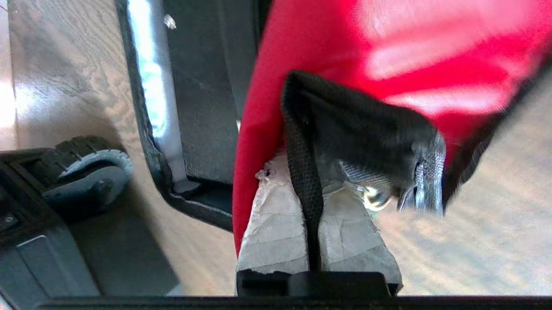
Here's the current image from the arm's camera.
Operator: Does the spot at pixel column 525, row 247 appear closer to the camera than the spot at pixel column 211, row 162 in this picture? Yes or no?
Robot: yes
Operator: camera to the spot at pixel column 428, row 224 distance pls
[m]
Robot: 0.295 m
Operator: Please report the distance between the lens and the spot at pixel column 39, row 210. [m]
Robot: 0.374 m
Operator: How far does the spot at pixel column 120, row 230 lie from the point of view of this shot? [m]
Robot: 0.503 m
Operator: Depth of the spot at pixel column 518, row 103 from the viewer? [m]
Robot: 0.226 m
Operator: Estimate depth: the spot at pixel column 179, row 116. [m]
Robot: 0.397 m
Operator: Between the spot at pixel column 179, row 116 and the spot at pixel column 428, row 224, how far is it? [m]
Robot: 0.342 m
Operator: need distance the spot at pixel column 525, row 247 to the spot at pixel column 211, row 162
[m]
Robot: 0.362 m
